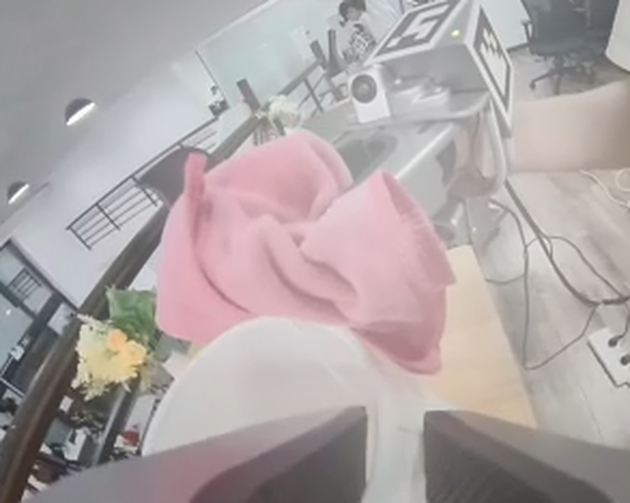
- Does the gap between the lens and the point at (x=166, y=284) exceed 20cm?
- Nope.
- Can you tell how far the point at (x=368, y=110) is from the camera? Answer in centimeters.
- The point at (x=368, y=110) appears at a camera distance of 18.4cm.
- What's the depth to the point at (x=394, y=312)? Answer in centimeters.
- The depth of the point at (x=394, y=312) is 9.8cm.
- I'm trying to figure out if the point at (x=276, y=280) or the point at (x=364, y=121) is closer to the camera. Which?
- Looking at the point at (x=276, y=280) and the point at (x=364, y=121), the camera sits closer to the point at (x=276, y=280).
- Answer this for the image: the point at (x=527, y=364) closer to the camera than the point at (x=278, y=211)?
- Nope.
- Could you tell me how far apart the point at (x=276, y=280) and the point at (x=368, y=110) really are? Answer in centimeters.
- The distance from the point at (x=276, y=280) to the point at (x=368, y=110) is 12.9cm.
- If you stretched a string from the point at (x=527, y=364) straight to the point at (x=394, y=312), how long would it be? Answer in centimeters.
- The point at (x=527, y=364) and the point at (x=394, y=312) sit about 129.1cm from each other.
